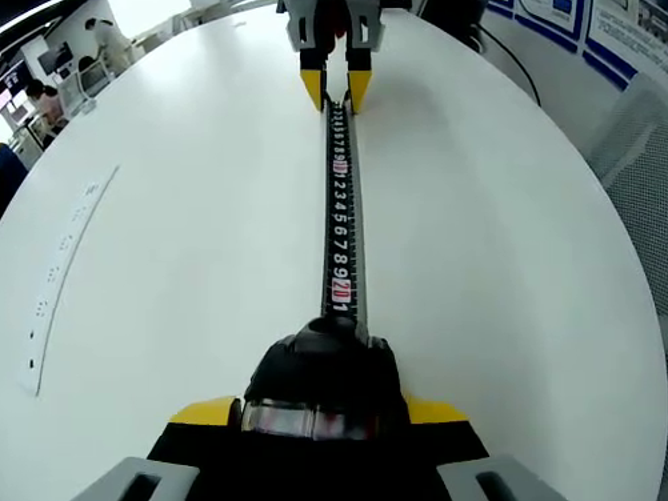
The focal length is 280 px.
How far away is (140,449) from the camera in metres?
0.113

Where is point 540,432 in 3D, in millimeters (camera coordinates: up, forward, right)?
(-100, 102, 118)

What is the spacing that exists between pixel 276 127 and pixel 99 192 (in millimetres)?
241

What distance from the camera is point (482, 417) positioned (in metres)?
0.115

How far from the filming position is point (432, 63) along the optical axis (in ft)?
1.143

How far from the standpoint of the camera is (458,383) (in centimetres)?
12.7

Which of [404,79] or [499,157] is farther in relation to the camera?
[404,79]

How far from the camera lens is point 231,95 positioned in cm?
33.4

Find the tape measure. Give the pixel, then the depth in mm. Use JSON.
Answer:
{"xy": [319, 459], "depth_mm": 56}

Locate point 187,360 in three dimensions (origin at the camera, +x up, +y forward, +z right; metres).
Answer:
(-0.066, 0.146, -0.089)

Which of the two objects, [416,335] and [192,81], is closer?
[416,335]

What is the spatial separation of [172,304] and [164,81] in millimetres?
575

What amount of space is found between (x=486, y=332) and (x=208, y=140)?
30.6 cm

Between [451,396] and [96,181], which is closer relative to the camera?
[451,396]

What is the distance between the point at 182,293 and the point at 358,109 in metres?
0.238

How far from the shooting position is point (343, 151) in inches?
8.69

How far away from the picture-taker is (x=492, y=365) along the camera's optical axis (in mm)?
129

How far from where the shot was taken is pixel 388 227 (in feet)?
0.604
